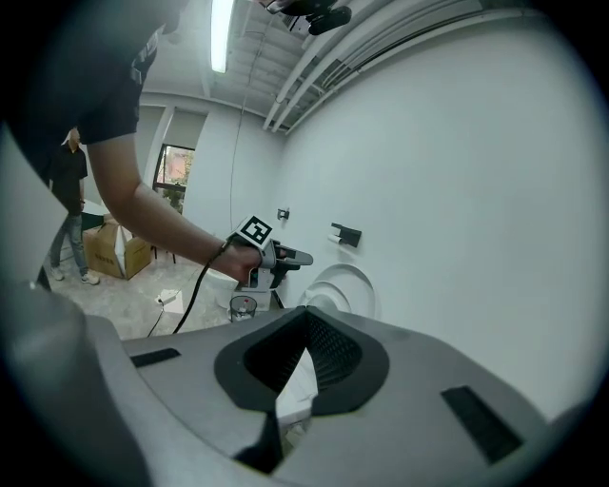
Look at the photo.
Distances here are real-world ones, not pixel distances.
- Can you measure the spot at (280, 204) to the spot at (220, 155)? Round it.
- Approx. 1.6 m
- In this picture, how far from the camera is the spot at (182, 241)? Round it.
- Approx. 0.2 m
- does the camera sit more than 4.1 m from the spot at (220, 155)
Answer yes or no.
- No
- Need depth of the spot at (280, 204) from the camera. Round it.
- Approx. 2.2 m
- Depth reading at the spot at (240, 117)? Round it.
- Approx. 2.2 m
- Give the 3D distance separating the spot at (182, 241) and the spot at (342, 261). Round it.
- Approx. 0.8 m
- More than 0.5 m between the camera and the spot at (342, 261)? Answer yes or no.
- Yes
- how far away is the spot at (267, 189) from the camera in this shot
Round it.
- Approx. 2.7 m
